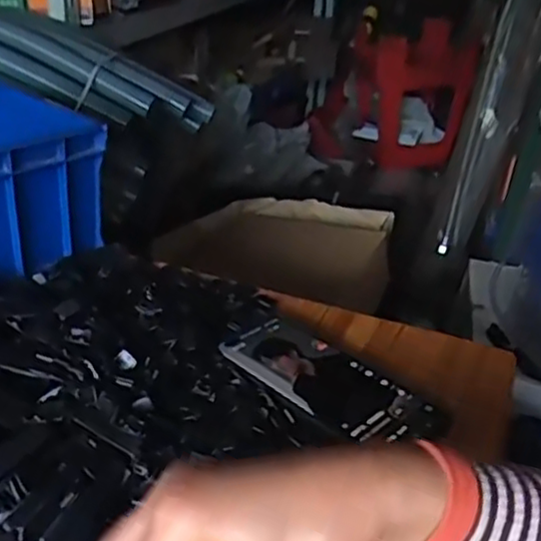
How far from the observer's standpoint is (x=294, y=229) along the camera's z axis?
119.3 cm

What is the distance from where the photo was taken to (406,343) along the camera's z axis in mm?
578

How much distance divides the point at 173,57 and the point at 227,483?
152.6cm

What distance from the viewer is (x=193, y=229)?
3.857 ft

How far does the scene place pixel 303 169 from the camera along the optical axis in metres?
2.303

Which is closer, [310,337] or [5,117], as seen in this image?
[310,337]

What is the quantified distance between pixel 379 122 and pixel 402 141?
115 millimetres

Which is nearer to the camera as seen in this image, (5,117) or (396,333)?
(396,333)

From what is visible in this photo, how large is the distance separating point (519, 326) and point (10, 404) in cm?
76.7

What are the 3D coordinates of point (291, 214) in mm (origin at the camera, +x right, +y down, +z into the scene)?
(39, -105, 1301)

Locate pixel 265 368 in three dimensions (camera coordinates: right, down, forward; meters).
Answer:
(-0.004, 0.071, 0.491)

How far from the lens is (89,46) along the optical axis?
3.250 ft

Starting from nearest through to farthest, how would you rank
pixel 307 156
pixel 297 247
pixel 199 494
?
1. pixel 199 494
2. pixel 297 247
3. pixel 307 156

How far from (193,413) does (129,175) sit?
1.775 feet

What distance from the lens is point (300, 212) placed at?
1312 mm

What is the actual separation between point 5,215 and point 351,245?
67.3 centimetres

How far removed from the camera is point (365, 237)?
1.119 metres

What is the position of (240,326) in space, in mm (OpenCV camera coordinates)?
(-24, 44, 535)

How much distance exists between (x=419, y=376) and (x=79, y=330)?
283 millimetres

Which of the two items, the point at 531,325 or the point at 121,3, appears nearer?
the point at 531,325

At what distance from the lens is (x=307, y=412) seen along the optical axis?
1.496ft

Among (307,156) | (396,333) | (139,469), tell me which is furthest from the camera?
(307,156)

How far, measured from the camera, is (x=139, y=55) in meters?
1.559
